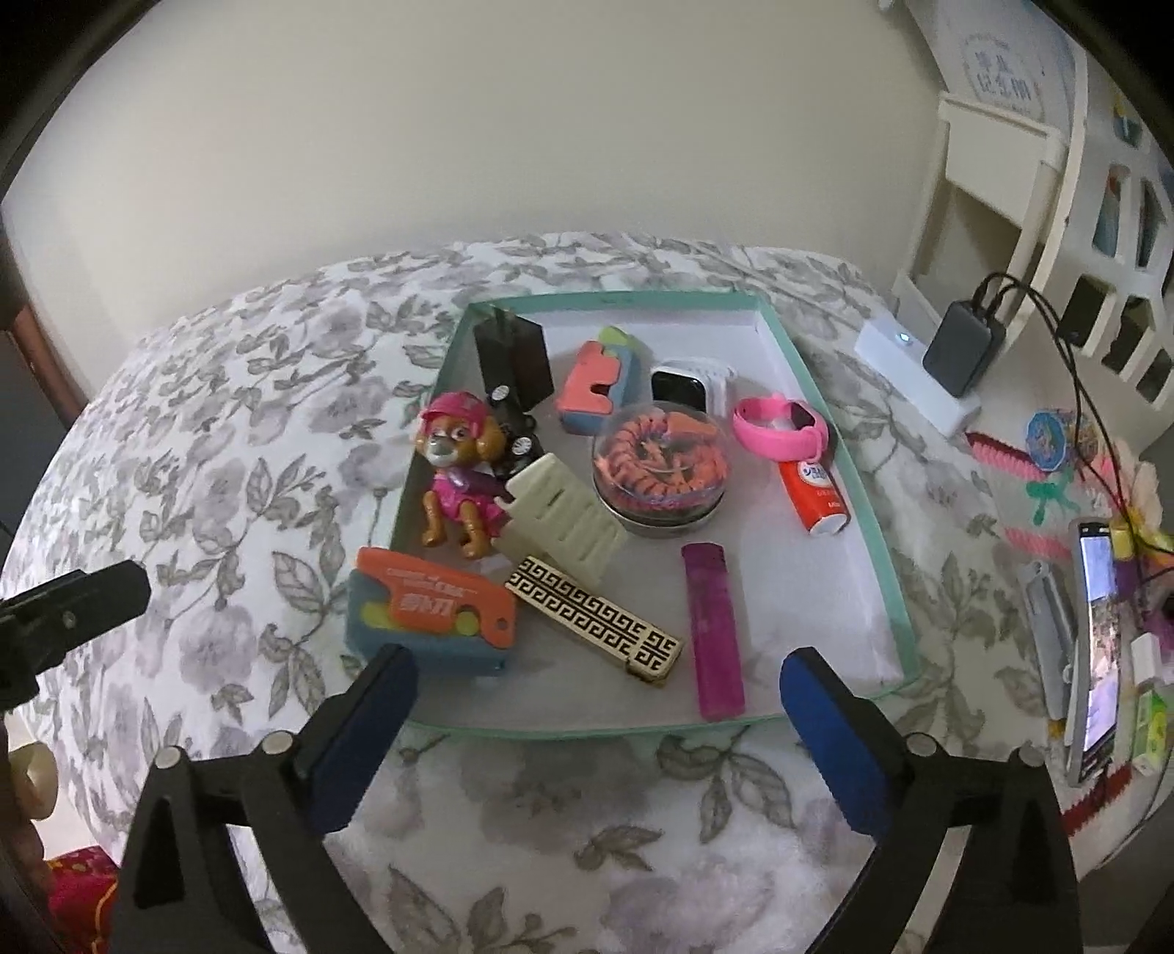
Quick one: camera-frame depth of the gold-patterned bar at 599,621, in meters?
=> 0.182 m
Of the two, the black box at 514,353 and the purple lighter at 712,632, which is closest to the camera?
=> the purple lighter
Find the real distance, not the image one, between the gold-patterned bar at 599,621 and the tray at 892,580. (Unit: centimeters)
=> 13.7 cm
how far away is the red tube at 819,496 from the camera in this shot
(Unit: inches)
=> 8.3 in
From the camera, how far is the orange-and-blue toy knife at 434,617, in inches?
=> 6.5 in
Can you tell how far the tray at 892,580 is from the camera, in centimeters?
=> 17.5 cm
